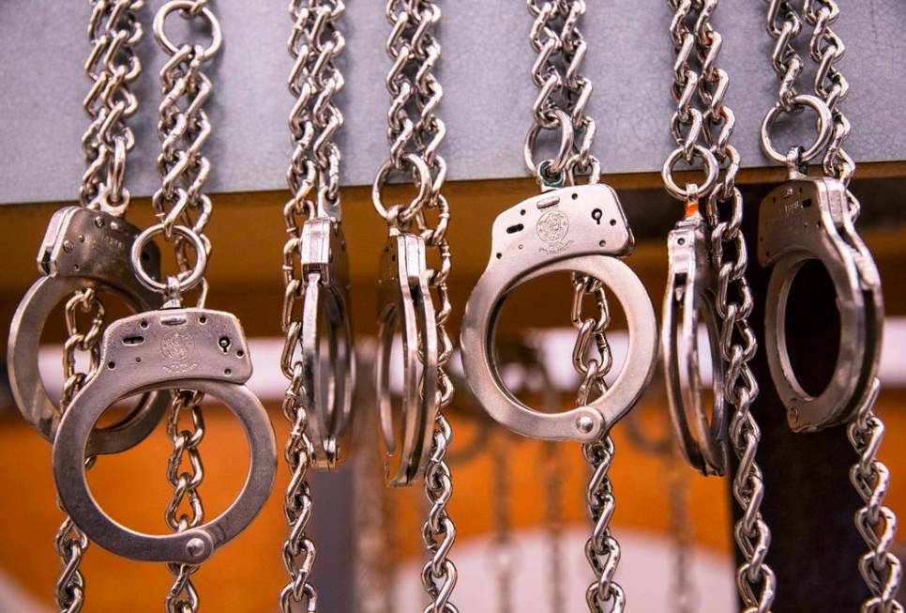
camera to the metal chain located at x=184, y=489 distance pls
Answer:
47.1cm
